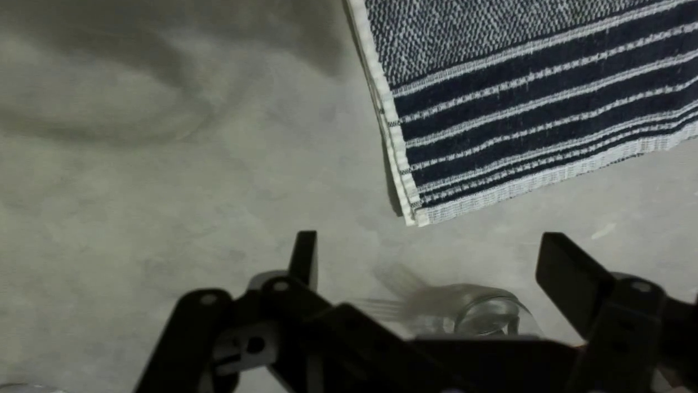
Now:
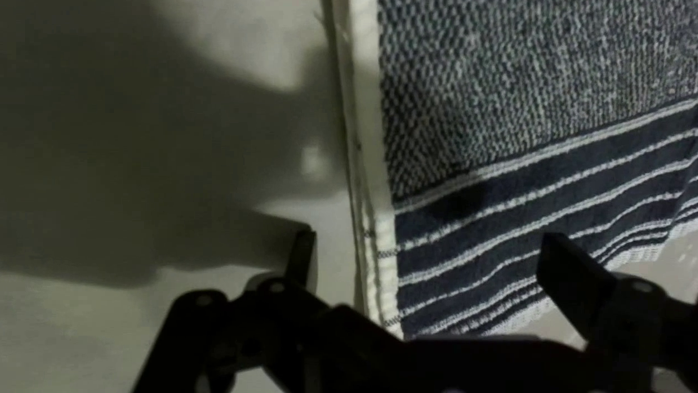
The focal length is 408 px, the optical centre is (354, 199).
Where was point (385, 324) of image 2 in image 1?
[401, 173]
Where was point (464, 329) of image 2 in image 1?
[465, 187]
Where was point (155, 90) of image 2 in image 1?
[260, 32]
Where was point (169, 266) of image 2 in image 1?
[274, 124]
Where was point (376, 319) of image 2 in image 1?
[395, 169]
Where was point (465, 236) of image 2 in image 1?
[451, 115]
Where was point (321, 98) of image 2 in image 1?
[341, 29]
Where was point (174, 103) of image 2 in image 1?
[269, 38]
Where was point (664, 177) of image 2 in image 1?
[660, 72]
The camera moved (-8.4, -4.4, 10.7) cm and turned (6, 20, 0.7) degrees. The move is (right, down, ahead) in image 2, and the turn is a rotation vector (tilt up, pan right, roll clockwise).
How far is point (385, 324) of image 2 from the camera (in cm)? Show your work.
Match in image 1: (401, 173)
Lens distortion: small
Without the rotation = (401, 173) rotated by (-6, -20, -0.7) degrees = (256, 216)
Parallax in x = 256 - 385 = -129 px
Pixels from centre = 256 - 354 = -98 px
Depth = (focal length × move right - pixels from centre × move ahead) / parallax = (408 × (-8.4) - (-98) × 10.7) / (-129) = (-3427.2 - (-1048.6)) / (-129) = -2378.6 / (-129) = 18.4 cm
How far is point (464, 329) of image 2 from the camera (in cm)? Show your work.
Match in image 1: (465, 187)
Lens distortion: small
Without the rotation = (465, 187) rotated by (-6, -20, -0.7) degrees = (320, 229)
Parallax in x = 320 - 464 = -144 px
Pixels from centre = 320 - 354 = -34 px
Depth = (focal length × move right - pixels from centre × move ahead) / parallax = (408 × (-8.4) - (-34) × 10.7) / (-144) = (-3427.2 - (-363.8)) / (-144) = -3063.4 / (-144) = 21.3 cm
